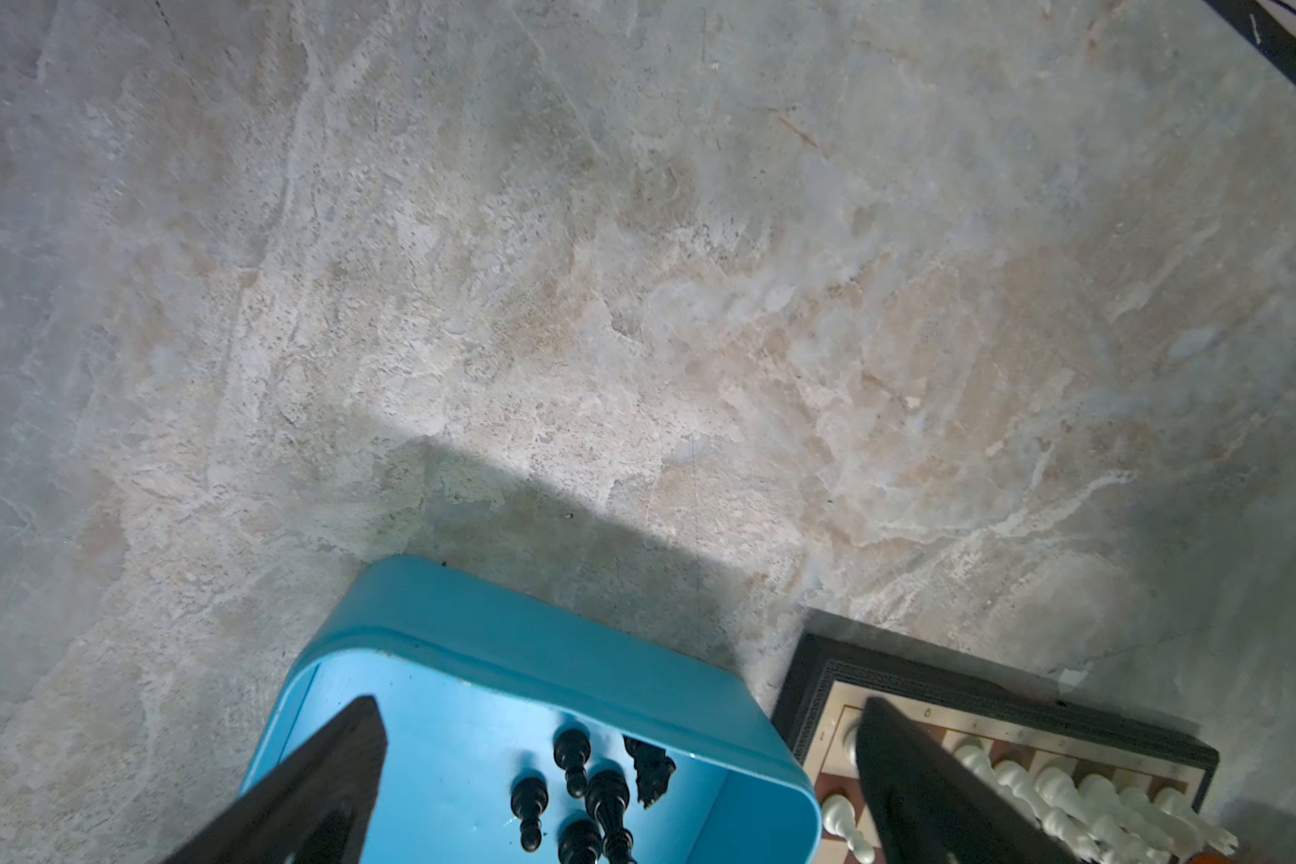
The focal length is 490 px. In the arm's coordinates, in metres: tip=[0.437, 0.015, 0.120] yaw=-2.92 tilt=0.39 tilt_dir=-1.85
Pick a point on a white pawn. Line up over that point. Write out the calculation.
White pawn: at (841, 816)
Where the gripper would land: (561, 534)
Gap right in the image ≈ 0.124 m
Gap up in the image ≈ -0.125 m
Image right, in the arm's axes = (cos(yaw), sin(yaw)) = (cos(-2.92), sin(-2.92)) = (-0.976, -0.220)
Image up, in the arm's axes = (-sin(yaw), cos(yaw)) = (0.220, -0.976)
Move = gap right · image right + gap up · image up = 0.124 · (-0.976, -0.220) + (-0.125) · (0.220, -0.976) = (-0.149, 0.095) m
Target = tip + move = (0.437, 0.015) + (-0.149, 0.095) = (0.288, 0.110) m
Distance to move = √((-0.149)² + 0.095²) = 0.177 m
Lined up already (within 0.02 m)? 0.177 ≥ 0.02, so no
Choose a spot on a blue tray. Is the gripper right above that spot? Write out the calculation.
Blue tray: at (538, 658)
Where the gripper would land: (561, 534)
Gap right in the image ≈ -0.012 m
Gap up in the image ≈ -0.026 m
Image right, in the arm's axes = (cos(yaw), sin(yaw)) = (cos(-2.92), sin(-2.92)) = (-0.976, -0.220)
Image up, in the arm's axes = (-sin(yaw), cos(yaw)) = (0.220, -0.976)
Move = gap right · image right + gap up · image up = -0.012 · (-0.976, -0.220) + (-0.026) · (0.220, -0.976) = (0.006, 0.028) m
Target = tip + move = (0.437, 0.015) + (0.006, 0.028) = (0.443, 0.043) m
Distance to move = √(0.006² + 0.028²) = 0.029 m
Lined up (within 0.02 m)? 0.029 ≥ 0.02, so no
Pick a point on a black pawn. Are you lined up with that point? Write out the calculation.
Black pawn: at (529, 795)
Where the gripper would land: (561, 534)
Gap right in the image ≈ -0.016 m
Gap up in the image ≈ -0.102 m
Image right, in the arm's axes = (cos(yaw), sin(yaw)) = (cos(-2.92), sin(-2.92)) = (-0.976, -0.220)
Image up, in the arm's axes = (-sin(yaw), cos(yaw)) = (0.220, -0.976)
Move = gap right · image right + gap up · image up = -0.016 · (-0.976, -0.220) + (-0.102) · (0.220, -0.976) = (-0.007, 0.103) m
Target = tip + move = (0.437, 0.015) + (-0.007, 0.103) = (0.430, 0.118) m
Distance to move = √((-0.007)² + 0.103²) = 0.103 m
Lined up (within 0.02 m)? 0.103 ≥ 0.02, so no
